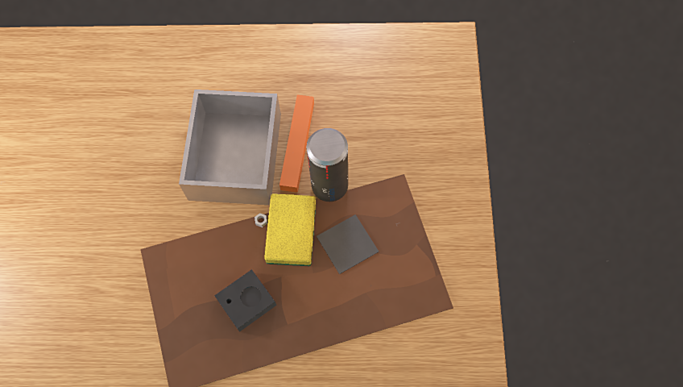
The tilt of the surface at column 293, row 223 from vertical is 90 deg.
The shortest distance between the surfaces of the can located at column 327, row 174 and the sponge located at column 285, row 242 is 6 mm.
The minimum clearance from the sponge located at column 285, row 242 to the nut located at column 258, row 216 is 4 mm.
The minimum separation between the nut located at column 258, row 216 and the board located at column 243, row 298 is 67 mm.
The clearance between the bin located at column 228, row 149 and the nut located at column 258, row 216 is 17 mm.
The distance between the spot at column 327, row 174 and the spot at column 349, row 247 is 123 mm.
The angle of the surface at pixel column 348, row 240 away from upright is 90 deg.
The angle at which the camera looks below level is 68 deg.
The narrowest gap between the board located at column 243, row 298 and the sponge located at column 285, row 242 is 22 mm.
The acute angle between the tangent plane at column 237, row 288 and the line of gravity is 89 deg.
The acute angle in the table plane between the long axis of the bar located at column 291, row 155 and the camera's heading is 10 deg.
